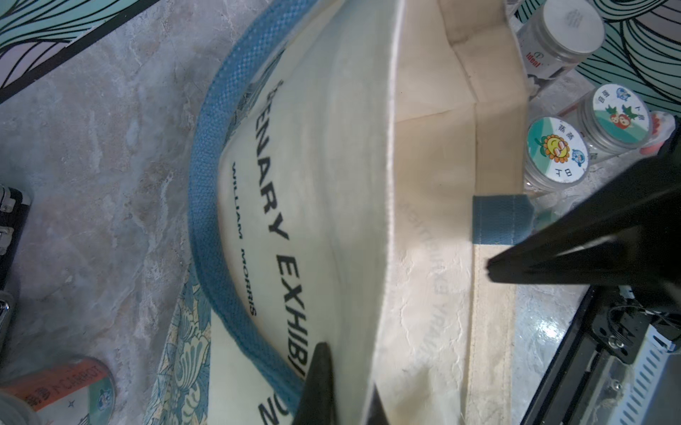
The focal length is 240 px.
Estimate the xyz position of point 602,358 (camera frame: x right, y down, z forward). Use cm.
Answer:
(34.6, 17.2, 30.9)

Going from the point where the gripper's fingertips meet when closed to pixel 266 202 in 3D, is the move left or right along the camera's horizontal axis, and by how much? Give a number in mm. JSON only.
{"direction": "left", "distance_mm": 33}

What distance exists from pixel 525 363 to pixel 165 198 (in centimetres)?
48.5

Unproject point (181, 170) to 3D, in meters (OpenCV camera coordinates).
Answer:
(-0.189, -0.053, 0.293)

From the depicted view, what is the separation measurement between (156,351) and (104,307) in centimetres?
7.3

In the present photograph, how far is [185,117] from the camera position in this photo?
0.306 metres

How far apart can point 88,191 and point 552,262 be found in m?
0.435

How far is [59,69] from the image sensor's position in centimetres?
30.0

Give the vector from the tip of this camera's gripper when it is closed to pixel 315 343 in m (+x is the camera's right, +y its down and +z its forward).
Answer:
(-0.009, -0.003, 0.000)

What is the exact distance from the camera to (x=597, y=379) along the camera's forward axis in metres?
0.303

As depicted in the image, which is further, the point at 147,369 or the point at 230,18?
the point at 230,18

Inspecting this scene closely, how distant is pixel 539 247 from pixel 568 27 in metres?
0.327

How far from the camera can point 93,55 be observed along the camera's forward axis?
30.9 centimetres

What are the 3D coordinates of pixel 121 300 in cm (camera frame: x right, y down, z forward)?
(-23.5, 8.6, 26.0)

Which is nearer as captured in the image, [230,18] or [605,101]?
[605,101]

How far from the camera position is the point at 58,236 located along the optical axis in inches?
10.41

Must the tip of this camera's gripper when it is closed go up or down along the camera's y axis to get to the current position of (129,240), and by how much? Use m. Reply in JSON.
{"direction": "up", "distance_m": 0.025}

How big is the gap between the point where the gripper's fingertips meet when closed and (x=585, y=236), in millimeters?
129

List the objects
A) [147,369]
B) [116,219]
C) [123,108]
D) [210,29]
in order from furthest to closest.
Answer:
[210,29] > [123,108] > [116,219] > [147,369]

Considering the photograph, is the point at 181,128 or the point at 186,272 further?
the point at 181,128

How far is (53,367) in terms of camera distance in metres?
0.242

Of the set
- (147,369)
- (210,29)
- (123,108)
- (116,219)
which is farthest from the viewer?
(210,29)

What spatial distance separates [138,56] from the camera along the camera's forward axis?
0.316 m

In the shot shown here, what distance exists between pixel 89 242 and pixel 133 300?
0.081 metres

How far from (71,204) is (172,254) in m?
0.126

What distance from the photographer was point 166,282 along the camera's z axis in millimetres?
269

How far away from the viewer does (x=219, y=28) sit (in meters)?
0.338
